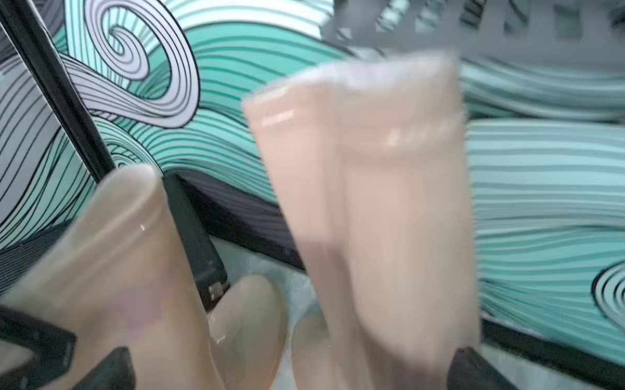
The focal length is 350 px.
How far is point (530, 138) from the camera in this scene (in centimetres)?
28.7

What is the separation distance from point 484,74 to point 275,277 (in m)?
0.32

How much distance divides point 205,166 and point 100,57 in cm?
19.1

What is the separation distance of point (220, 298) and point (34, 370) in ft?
0.95

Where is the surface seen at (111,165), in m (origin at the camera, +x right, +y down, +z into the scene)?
(-0.355, -0.049, 0.587)

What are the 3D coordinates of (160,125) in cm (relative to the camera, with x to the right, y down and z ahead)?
(-21.2, -9.1, 46.7)

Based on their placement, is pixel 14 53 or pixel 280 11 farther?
pixel 14 53

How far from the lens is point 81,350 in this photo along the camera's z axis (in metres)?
0.15

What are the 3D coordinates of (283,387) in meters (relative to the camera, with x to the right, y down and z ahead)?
(-0.031, 0.180, 0.367)

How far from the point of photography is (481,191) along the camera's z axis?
333 mm

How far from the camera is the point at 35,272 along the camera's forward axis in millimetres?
141

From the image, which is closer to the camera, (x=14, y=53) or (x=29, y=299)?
(x=29, y=299)

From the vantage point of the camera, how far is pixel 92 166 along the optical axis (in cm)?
57.6

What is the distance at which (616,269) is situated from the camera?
0.33m

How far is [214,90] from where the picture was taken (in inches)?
15.38

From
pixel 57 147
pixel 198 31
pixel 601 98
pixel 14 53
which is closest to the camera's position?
pixel 601 98

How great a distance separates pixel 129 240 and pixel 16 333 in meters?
0.05

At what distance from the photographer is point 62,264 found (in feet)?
0.48

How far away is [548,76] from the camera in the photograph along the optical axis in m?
0.26

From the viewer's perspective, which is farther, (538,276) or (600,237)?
(538,276)

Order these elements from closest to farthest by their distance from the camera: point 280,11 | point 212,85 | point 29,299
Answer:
point 29,299 < point 280,11 < point 212,85

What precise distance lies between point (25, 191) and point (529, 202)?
64.5 cm

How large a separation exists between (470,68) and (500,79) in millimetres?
22
